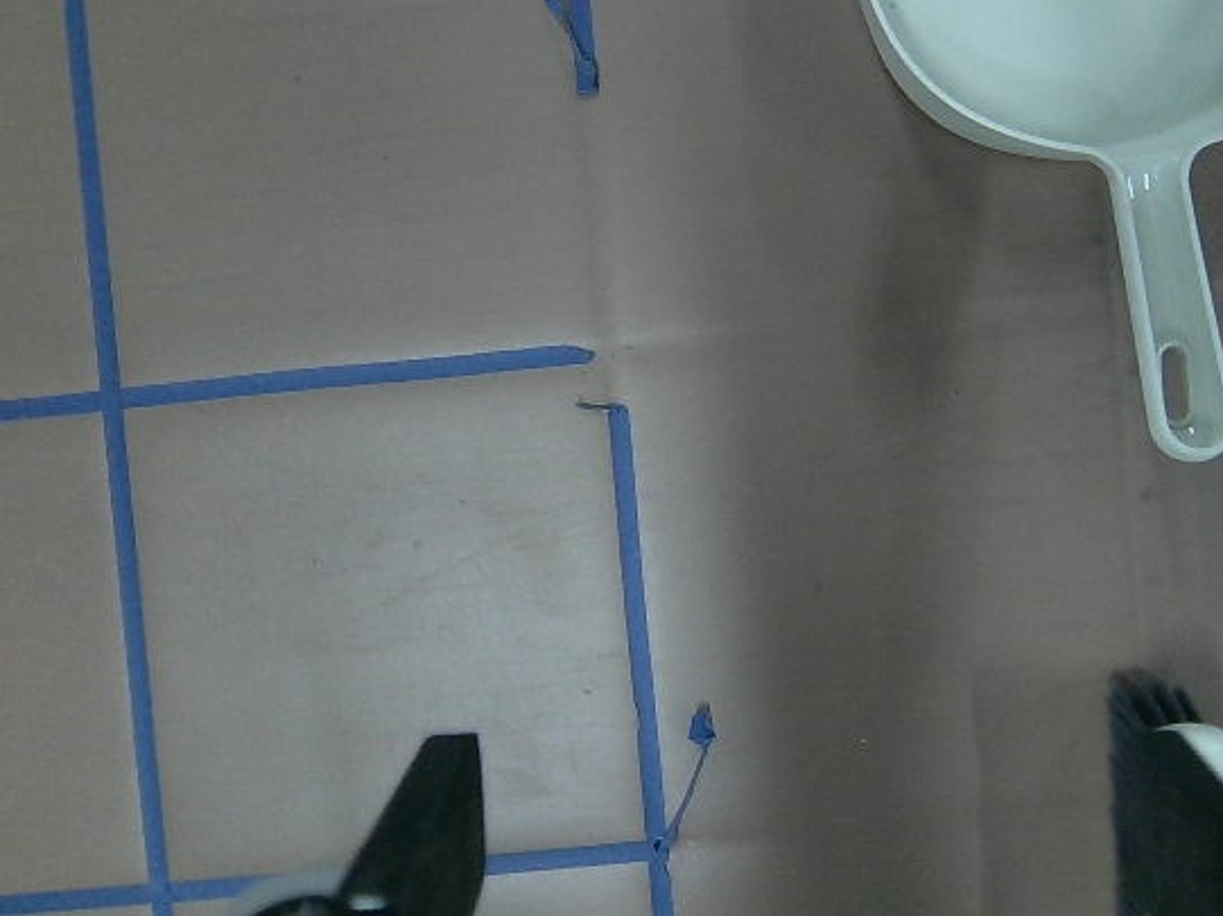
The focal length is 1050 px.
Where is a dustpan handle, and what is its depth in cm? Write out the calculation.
Pixel: (1167, 288)
Edges: (1148, 161), (1198, 460)
Size in the image = sqrt((1198 - 1148)^2 + (460 - 161)^2) = 303 px
Actual size ≈ 12.4 cm
Distance = focal length * actual size / size in the image = 1050 * 12.4 / 303 = 43.0 cm
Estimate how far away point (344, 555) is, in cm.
49.9
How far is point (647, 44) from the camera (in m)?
0.497
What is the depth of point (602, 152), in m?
0.497
